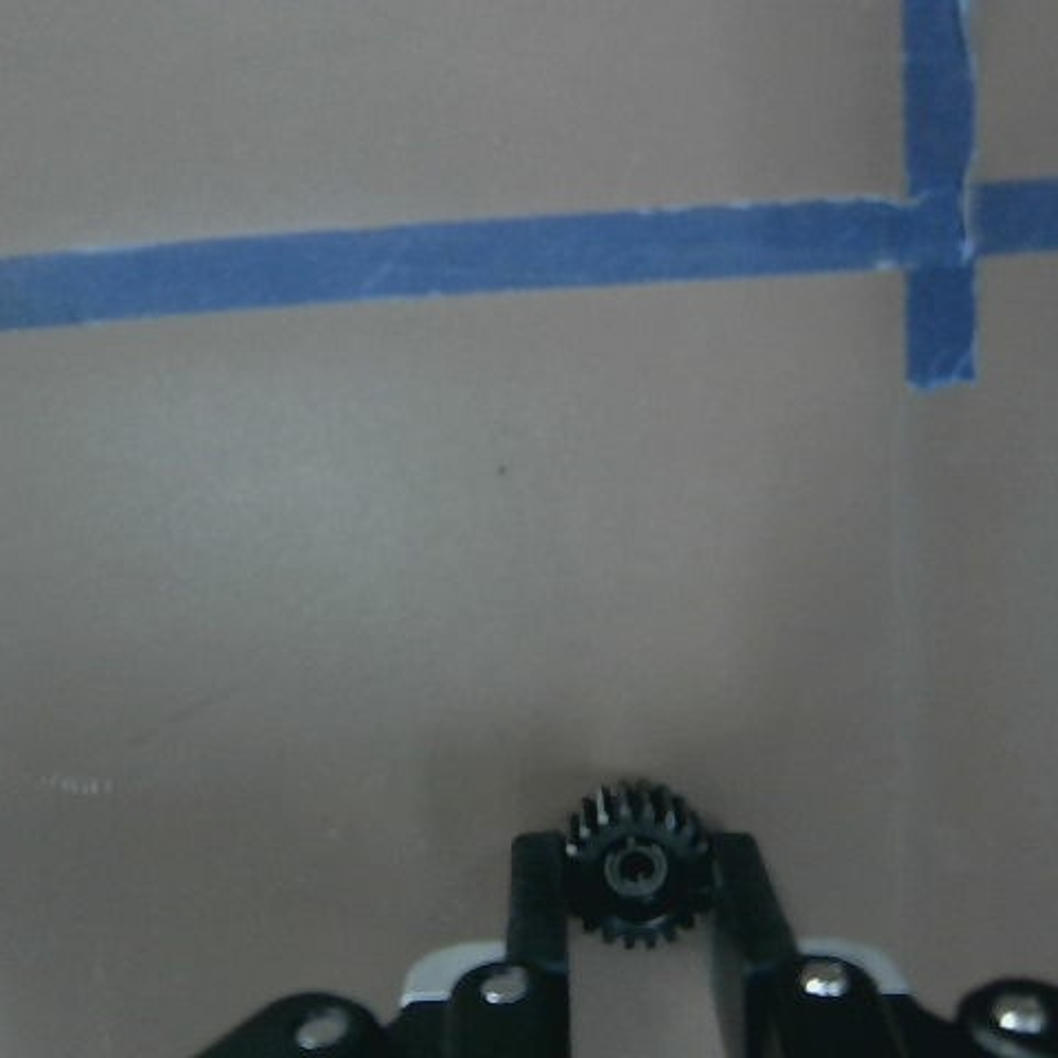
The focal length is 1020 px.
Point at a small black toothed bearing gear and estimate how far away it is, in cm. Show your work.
Pixel: (638, 843)
Opposite edges: (639, 783), (639, 942)
Size in pixels = 942 - 783 = 159 px
Physical size ~ 2.2 cm
Distance = focal length * physical size / size in pixels = 1020 * 2.2 / 159 = 14.1 cm
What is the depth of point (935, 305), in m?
0.143
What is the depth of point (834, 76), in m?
0.139
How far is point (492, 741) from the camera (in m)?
0.153
